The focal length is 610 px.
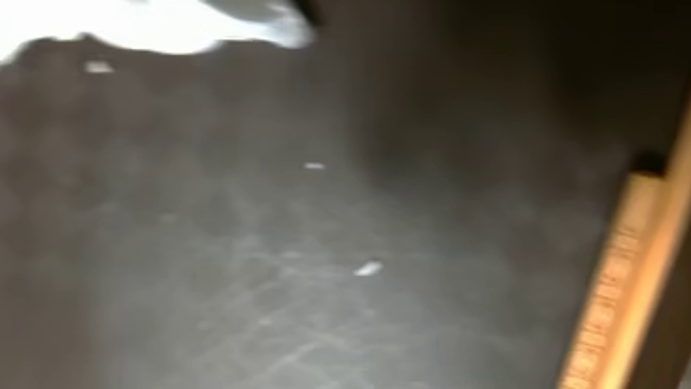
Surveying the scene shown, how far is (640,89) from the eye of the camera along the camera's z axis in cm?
13.7

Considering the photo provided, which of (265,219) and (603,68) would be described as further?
(265,219)

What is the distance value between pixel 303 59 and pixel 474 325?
79 millimetres

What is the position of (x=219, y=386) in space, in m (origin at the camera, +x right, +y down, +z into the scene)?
(-0.036, 0.055, 0.174)

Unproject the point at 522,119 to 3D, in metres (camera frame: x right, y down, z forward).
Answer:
(0.041, -0.017, 0.143)

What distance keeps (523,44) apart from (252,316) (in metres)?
0.10

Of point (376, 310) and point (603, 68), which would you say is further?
point (376, 310)

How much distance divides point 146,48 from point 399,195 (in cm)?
7.0

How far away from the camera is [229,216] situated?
0.16 metres

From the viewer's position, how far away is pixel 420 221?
15.3cm

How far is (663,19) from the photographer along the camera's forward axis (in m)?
0.13

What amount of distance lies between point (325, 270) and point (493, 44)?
0.07m

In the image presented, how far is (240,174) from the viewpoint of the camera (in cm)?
15.8

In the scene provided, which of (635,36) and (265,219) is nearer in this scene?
(635,36)

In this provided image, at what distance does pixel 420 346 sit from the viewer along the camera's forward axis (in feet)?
0.53

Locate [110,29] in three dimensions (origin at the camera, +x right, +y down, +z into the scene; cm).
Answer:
(-5.3, -3.7, 14.3)

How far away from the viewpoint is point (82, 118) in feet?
0.53

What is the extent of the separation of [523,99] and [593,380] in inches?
2.90

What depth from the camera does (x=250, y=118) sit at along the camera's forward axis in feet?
0.51

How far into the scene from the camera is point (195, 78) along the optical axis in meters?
0.15

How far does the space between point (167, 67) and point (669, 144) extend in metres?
0.12
